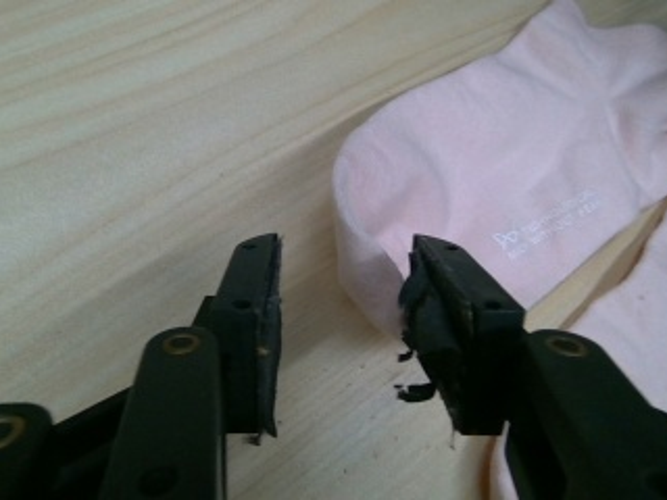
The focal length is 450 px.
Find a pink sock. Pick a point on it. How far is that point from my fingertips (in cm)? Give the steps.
Where the fingertips would meet: at (345, 280), depth ≈ 11.4 cm
Pink sock: at (513, 161), depth ≈ 15.9 cm
Forward = object depth − fingertip depth = 15.9 − 11.4 = 4.5 cm
Right of the fingertips ≈ 6.3 cm
Down from the fingertips ≈ -3.9 cm
Distance = √(forward² + right² + down²) = √(4.5² + 6.3² + (-3.9)²) = 8.7 cm
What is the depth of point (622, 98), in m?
0.18
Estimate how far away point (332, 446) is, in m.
0.12
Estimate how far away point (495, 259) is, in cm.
14.4
